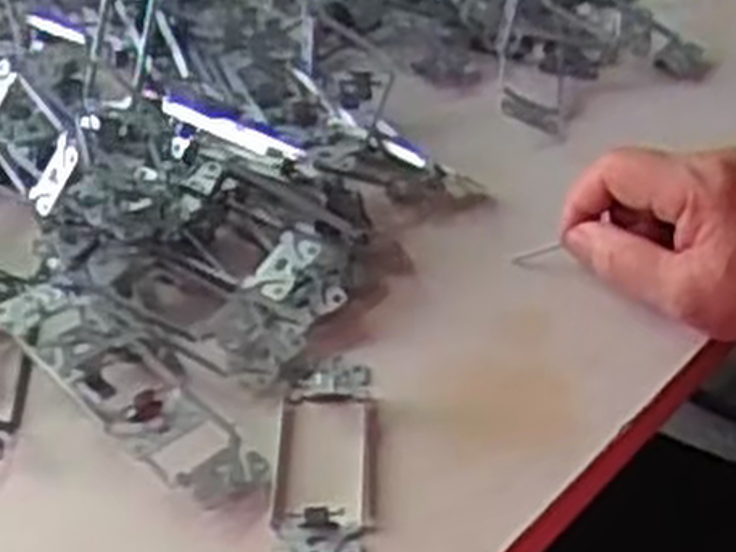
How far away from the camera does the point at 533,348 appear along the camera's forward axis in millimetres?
556

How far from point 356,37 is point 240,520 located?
13.13 inches

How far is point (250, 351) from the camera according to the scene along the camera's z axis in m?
0.546

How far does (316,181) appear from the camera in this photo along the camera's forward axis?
59.7cm

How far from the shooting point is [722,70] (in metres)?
0.698

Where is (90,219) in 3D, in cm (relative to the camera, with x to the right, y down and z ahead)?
(-12.2, -2.5, 58.1)

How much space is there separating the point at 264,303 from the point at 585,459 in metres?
0.154

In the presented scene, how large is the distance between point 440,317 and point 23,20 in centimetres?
32.4

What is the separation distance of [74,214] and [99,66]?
0.138 meters

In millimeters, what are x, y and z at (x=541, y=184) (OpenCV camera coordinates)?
(87, -46, 641)

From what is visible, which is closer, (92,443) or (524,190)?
(92,443)

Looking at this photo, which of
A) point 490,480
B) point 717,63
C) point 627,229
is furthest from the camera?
point 717,63

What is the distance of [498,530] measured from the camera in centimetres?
48.3

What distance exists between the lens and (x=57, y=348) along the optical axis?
53.2 centimetres

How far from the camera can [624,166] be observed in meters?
0.549

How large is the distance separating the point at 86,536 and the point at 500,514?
0.156 metres

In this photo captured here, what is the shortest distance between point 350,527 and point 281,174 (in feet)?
0.596

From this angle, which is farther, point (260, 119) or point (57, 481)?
point (260, 119)

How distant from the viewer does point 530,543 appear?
487 millimetres

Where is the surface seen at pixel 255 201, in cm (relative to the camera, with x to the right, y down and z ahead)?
(-5.3, -3.5, 61.6)

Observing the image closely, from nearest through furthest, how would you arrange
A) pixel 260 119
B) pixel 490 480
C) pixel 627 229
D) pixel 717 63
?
pixel 490 480, pixel 627 229, pixel 260 119, pixel 717 63

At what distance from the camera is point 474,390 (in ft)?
1.774
